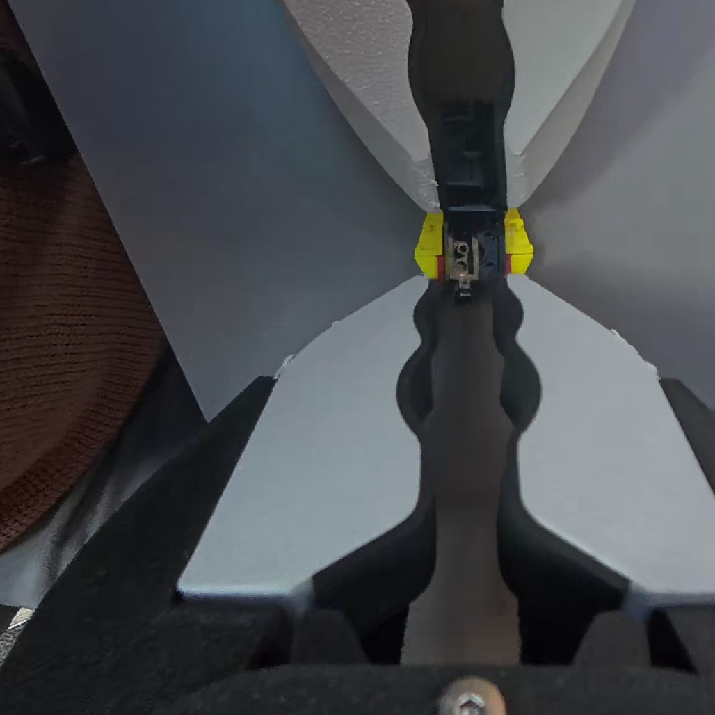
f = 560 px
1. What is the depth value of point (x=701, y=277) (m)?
Approximately 0.140 m
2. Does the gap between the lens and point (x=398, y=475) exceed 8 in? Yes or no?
No
